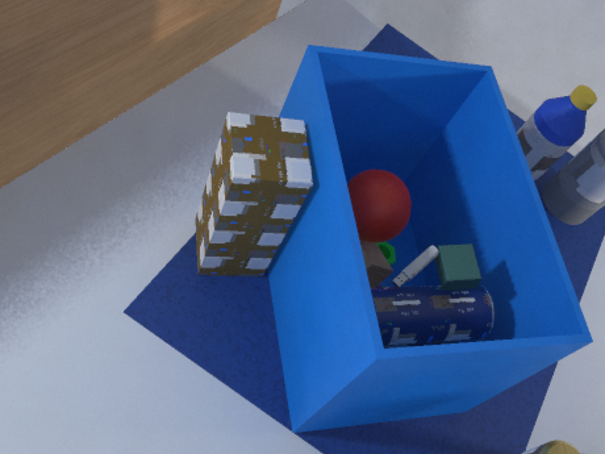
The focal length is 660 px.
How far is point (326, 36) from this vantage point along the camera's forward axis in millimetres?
956

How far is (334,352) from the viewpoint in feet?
1.795

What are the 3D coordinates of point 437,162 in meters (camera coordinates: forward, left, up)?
(0.763, -0.156, 0.075)

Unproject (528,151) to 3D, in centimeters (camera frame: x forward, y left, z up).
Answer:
(86.9, -30.0, 10.0)

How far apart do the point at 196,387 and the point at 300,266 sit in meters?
0.157

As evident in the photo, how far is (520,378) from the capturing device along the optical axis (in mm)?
613

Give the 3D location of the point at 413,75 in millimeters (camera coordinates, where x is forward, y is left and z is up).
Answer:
(660, -111, 151)

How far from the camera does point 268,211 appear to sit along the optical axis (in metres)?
0.608

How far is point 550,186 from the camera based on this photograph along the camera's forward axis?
90.8cm

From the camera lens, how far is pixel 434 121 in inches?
28.91

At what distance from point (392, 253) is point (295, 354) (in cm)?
19.4

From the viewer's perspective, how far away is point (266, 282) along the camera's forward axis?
2.385ft

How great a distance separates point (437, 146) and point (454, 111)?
0.178ft

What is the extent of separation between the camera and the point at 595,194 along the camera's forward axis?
2.785 feet

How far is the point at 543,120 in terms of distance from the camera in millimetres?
832
